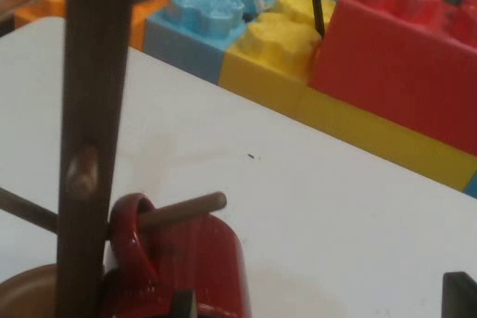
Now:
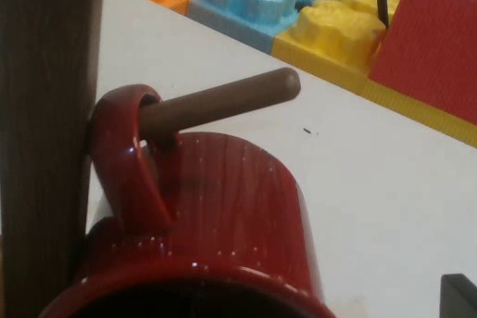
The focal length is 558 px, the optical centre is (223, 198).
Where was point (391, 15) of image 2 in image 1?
[326, 24]
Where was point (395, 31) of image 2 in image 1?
[328, 48]
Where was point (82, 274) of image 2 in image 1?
[111, 313]
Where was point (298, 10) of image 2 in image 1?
[245, 22]
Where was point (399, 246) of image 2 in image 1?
[319, 249]
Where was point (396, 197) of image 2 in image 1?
[319, 209]
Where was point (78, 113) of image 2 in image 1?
[104, 225]
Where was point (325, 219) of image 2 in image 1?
[265, 232]
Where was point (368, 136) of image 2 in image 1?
[299, 157]
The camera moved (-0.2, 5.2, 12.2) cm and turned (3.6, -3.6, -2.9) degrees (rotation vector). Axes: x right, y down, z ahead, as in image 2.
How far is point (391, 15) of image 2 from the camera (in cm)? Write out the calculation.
Match in image 1: (326, 24)
Lens distortion: small
Corrected for the turn = (326, 24) rotated by (-3.6, 3.6, 2.9) degrees = (368, 66)
Disparity in y = 66 - 15 = 51 px
Pixels from centre = 66 - 198 = -132 px
Depth = (focal length · move down - pixels from centre · move ahead) / disparity = (558 · 5.2 - (-132) · 12.2) / 51 = (2901.6 - (-1610.4)) / 51 = 4512 / 51 = 88.5 cm
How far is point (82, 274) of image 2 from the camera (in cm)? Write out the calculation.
Match in image 1: (111, 313)
Lens distortion: small
Corrected for the turn = (111, 313) rotated by (-3.6, 3.6, 2.9) degrees = (139, 344)
Disparity in y = 344 - 274 = 70 px
Pixels from centre = 344 - 198 = 146 px
Depth = (focal length · move down - pixels from centre · move ahead) / disparity = (558 · 5.2 - 146 · 12.2) / 70 = (2901.6 - 1781.2) / 70 = 1120.4 / 70 = 16.0 cm
